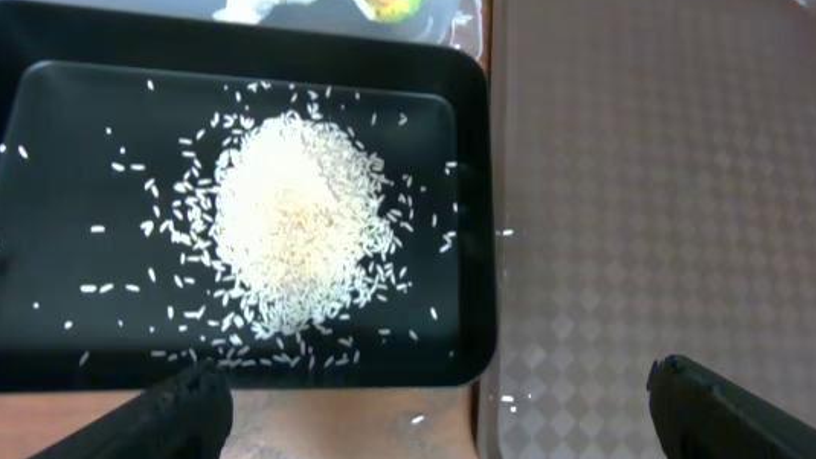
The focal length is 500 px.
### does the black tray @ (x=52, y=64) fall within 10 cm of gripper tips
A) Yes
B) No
B

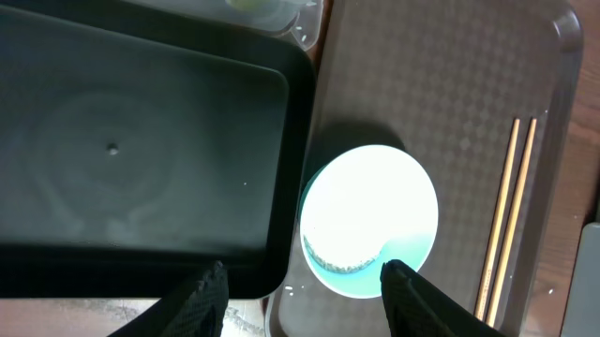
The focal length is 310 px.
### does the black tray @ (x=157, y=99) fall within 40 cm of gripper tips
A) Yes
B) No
A

